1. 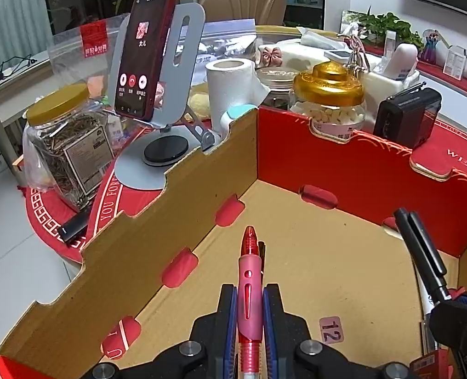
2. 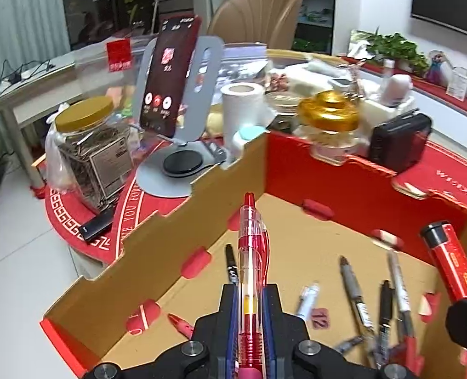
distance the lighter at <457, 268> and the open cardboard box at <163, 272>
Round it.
roughly 23 centimetres
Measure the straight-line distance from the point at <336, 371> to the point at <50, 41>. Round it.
roughly 220 centimetres
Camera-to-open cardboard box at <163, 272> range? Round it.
roughly 24 centimetres
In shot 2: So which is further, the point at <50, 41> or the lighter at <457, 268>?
the point at <50, 41>
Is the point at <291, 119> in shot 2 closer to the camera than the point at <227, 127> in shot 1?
no
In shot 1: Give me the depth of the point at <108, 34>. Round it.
roughly 38 centimetres
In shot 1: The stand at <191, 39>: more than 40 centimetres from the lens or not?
no
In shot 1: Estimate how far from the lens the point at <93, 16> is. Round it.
roughly 291 centimetres
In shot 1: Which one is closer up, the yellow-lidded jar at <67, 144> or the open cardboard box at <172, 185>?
the open cardboard box
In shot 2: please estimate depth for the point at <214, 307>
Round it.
roughly 24 centimetres
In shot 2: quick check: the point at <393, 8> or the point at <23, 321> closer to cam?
the point at <23, 321>
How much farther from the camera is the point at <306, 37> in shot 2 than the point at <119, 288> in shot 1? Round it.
177 centimetres
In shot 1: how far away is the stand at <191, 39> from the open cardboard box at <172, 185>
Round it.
roughly 15 centimetres
